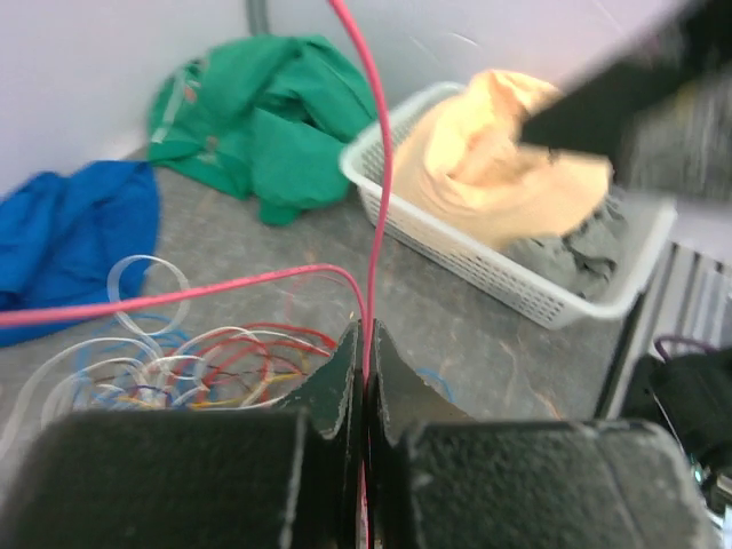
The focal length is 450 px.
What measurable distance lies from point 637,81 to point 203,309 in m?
0.462

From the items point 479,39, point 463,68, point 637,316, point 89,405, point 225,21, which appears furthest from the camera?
point 225,21

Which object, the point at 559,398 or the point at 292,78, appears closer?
the point at 559,398

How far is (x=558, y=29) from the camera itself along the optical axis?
0.529 metres

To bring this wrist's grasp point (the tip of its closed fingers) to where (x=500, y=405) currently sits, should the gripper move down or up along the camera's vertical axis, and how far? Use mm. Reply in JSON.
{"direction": "down", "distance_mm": 116}

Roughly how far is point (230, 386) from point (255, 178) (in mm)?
253

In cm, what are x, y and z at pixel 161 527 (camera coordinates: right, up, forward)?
(-1.4, -1.7, 3.0)

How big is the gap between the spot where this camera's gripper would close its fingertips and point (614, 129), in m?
0.127

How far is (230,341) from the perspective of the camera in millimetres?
484

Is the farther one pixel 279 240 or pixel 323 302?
pixel 279 240

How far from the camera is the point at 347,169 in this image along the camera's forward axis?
20.10 inches

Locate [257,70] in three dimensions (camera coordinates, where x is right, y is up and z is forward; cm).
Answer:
(-14.6, 26.2, 56.7)

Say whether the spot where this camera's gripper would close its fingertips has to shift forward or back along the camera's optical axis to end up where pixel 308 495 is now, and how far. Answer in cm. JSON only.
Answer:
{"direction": "back", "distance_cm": 10.7}

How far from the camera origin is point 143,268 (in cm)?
53.1

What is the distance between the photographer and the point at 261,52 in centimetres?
57.1

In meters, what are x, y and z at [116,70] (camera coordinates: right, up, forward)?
(-0.351, 0.281, 0.606)

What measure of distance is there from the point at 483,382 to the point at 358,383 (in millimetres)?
413

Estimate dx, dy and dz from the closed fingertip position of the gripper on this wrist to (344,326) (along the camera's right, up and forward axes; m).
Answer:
(-0.030, -0.038, 0.358)

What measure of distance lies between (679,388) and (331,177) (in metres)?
0.401

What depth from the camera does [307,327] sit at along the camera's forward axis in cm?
50.3

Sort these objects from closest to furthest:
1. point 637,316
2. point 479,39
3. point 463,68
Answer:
point 637,316 → point 479,39 → point 463,68

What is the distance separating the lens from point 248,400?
43.7 centimetres

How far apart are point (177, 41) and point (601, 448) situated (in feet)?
2.593

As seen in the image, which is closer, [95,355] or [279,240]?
[95,355]

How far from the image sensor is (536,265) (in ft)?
1.603

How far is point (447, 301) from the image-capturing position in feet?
1.768

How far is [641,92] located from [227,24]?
2.400 ft
